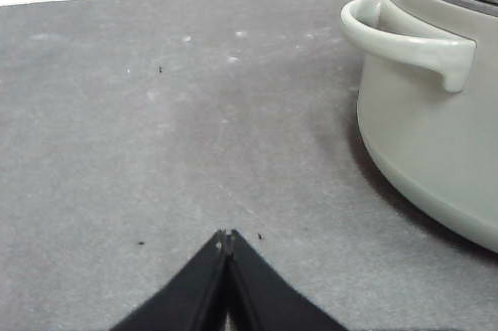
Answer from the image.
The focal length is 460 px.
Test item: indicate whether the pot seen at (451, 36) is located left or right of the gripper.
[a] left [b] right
[b]

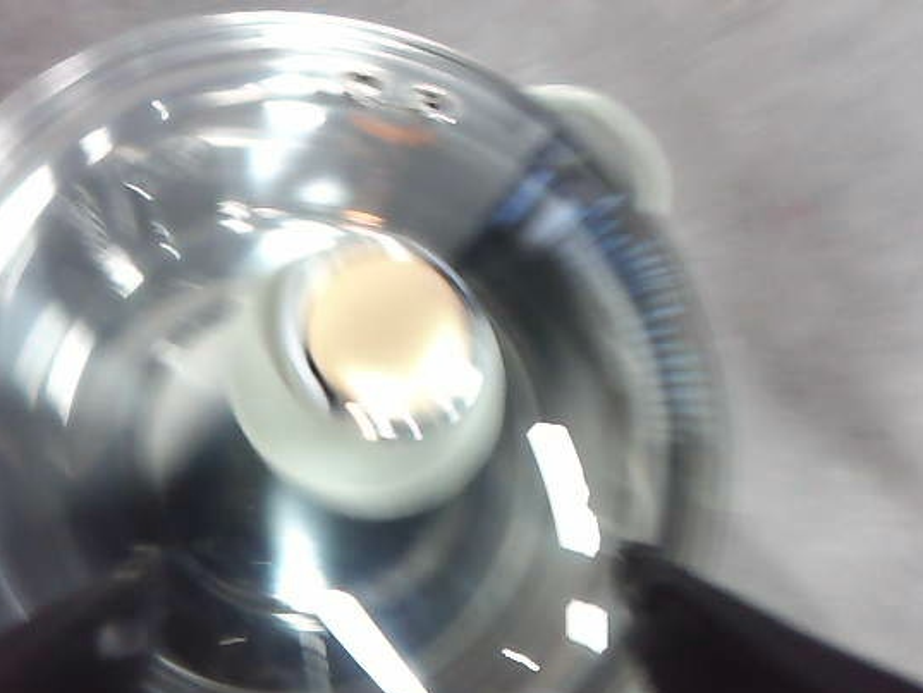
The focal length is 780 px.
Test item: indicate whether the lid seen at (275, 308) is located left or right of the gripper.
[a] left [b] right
[a]

